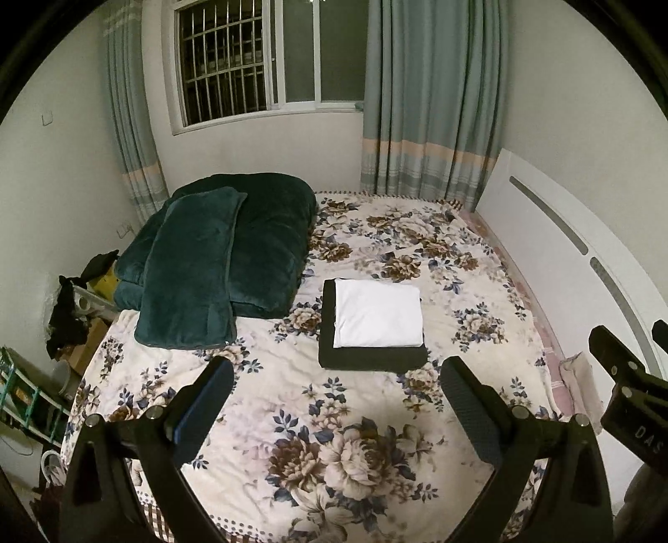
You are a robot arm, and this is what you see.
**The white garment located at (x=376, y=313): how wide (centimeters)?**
23 cm.

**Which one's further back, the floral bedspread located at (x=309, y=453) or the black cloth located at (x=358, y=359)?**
The black cloth.

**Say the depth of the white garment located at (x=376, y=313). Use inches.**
26 in.

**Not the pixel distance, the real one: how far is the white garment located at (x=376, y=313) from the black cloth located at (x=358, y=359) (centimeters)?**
13 cm.

